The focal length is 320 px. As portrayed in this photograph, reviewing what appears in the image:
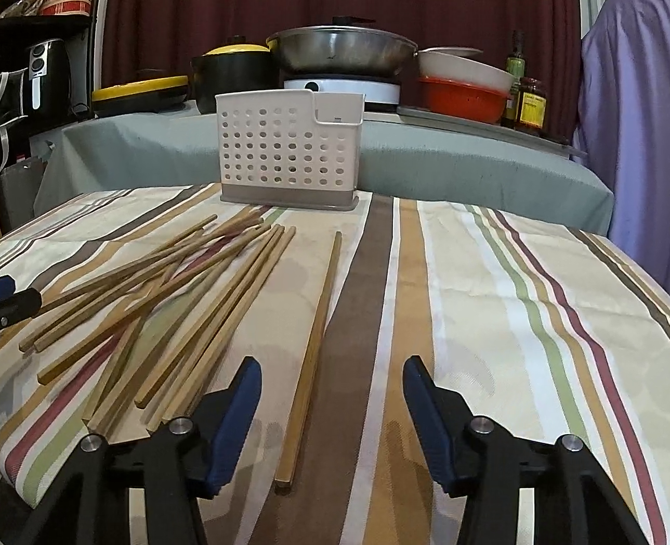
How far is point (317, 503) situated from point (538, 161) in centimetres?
59.0

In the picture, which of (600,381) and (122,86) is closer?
(600,381)

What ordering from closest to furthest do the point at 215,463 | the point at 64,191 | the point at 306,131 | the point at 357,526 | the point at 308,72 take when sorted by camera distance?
the point at 215,463 < the point at 357,526 < the point at 306,131 < the point at 308,72 < the point at 64,191

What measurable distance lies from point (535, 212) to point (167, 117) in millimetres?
818

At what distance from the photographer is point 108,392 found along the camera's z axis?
0.421ft

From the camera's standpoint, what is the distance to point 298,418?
130mm

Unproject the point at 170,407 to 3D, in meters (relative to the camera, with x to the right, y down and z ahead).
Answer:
(-0.076, 0.061, 0.123)

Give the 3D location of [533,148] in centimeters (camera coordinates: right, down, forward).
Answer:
(38.6, -24.5, 50.3)

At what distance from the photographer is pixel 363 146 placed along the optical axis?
1.612 feet

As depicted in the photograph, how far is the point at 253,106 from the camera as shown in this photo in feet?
1.11

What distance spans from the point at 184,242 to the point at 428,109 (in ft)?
1.88

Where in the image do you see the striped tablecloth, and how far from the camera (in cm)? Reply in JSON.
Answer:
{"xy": [514, 312], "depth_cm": 20.7}

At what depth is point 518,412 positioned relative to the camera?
131mm

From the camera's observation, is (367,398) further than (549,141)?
No

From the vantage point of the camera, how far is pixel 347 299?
8.48 inches

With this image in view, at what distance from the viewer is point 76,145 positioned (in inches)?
23.29

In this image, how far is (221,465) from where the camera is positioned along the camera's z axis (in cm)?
6.7

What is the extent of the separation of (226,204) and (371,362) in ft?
1.03
